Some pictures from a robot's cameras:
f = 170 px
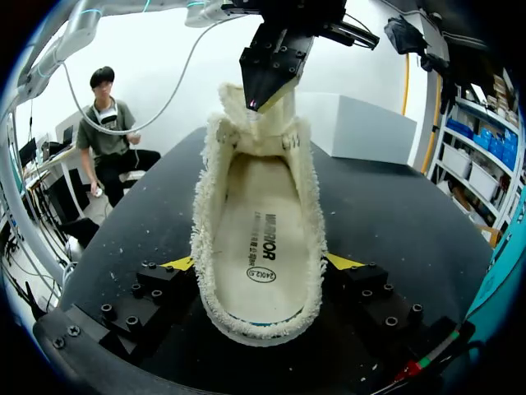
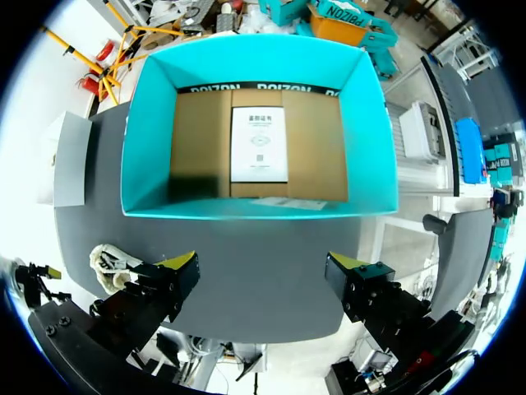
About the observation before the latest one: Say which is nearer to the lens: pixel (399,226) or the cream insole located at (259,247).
the cream insole located at (259,247)
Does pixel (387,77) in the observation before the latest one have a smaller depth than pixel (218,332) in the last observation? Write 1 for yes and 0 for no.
0
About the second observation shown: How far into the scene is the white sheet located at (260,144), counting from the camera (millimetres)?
about 345 mm
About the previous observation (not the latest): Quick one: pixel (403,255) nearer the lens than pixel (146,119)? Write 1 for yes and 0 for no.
1
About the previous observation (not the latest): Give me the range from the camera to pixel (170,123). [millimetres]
about 1254 mm
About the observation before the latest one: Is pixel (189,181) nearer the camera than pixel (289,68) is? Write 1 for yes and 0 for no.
0
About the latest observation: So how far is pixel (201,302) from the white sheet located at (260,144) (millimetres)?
about 396 mm
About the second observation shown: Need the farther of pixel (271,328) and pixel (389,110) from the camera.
pixel (389,110)
